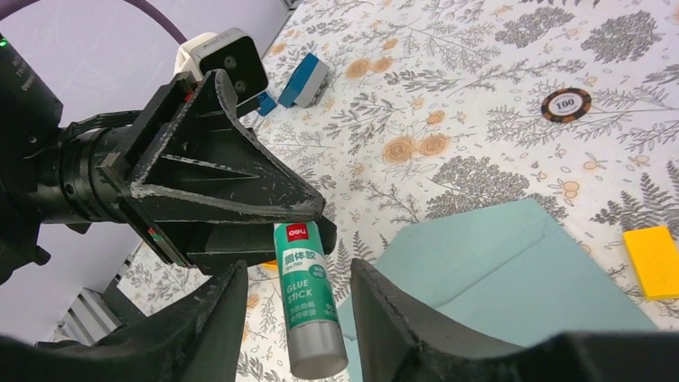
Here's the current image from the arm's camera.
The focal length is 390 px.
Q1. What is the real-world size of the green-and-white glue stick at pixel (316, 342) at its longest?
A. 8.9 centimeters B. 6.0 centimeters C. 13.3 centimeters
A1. B. 6.0 centimeters

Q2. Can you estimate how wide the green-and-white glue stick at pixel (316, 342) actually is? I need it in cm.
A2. 1.7 centimeters

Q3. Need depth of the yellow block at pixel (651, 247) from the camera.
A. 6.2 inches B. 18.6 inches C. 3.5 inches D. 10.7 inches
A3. D. 10.7 inches

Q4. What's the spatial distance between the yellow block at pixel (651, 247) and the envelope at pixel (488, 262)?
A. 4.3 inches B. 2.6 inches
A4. A. 4.3 inches

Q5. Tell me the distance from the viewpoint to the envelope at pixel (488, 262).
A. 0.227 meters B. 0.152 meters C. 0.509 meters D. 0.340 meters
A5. D. 0.340 meters

